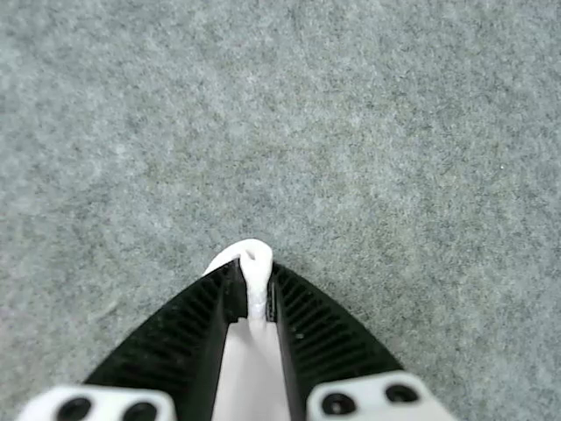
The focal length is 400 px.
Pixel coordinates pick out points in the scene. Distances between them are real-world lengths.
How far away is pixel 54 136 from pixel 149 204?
0.040m

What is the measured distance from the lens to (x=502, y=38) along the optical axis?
18.7 centimetres

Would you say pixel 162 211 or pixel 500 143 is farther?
pixel 500 143

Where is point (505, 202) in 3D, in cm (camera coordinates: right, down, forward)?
(10.3, -0.1, 17.6)

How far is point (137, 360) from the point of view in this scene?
0.274 ft

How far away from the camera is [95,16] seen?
0.488 ft

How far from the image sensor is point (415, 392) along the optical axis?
7.3 cm

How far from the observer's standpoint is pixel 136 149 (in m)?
0.145

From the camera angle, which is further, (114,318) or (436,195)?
(436,195)

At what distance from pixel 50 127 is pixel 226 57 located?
7.0cm

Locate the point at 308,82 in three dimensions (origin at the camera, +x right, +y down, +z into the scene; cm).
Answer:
(1.6, -5.1, 16.4)

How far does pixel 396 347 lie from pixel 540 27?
0.549 ft

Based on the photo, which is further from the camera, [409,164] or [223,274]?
[409,164]

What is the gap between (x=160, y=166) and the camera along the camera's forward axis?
0.145 m

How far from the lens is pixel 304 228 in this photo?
0.505 feet

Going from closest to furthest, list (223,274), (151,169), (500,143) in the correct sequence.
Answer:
(223,274) < (151,169) < (500,143)

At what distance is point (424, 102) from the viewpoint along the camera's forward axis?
0.174 metres

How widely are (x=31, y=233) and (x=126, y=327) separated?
0.146 feet

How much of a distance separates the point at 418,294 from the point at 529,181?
0.248ft

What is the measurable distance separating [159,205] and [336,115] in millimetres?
79

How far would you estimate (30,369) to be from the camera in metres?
0.127

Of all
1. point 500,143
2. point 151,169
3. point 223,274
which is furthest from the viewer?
point 500,143

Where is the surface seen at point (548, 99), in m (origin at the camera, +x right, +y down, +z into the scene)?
(0.131, -0.050, 0.188)
